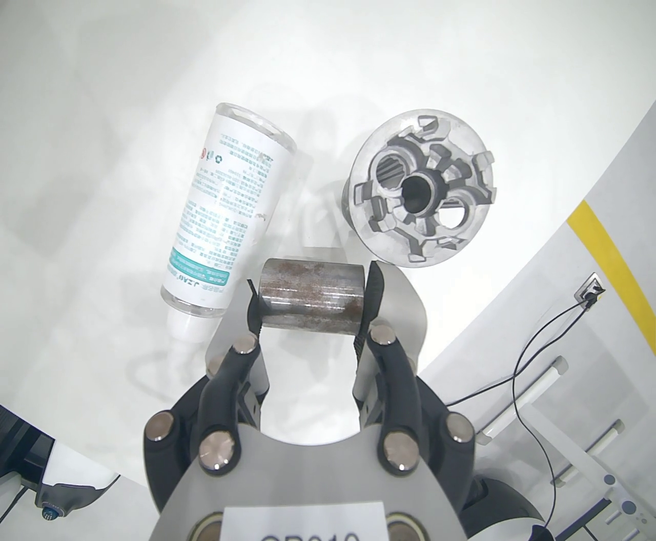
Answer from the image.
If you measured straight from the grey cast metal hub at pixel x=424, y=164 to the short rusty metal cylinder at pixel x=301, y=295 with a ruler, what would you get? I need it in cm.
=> About 7.3 cm
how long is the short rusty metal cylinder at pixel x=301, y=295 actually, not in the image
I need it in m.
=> About 0.047 m
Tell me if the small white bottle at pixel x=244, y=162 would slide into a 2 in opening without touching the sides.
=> Yes
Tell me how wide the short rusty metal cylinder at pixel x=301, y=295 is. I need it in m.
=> About 0.032 m
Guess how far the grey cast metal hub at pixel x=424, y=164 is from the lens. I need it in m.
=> About 0.091 m
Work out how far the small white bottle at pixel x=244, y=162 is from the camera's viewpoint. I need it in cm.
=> About 10.1 cm
